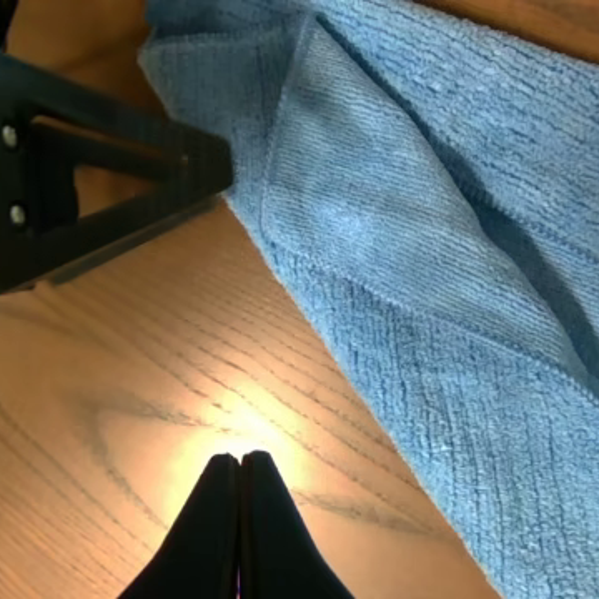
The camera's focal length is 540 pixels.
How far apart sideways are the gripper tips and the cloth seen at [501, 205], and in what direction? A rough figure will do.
10 cm right
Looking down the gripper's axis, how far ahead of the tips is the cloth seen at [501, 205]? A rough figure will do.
13 cm
